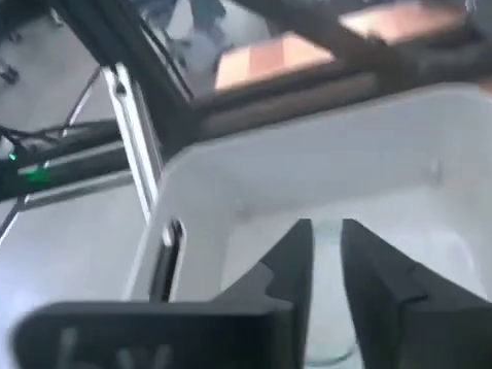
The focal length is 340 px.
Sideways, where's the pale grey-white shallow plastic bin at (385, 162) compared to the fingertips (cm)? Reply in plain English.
The sideways correction needed to align the end effector with the pale grey-white shallow plastic bin at (385, 162) is 5.0 centimetres right.
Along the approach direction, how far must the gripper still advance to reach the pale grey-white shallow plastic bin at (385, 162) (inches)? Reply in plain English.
The forward offset of the pale grey-white shallow plastic bin at (385, 162) from the gripper's fingertips along the approach axis is 4.8 inches.
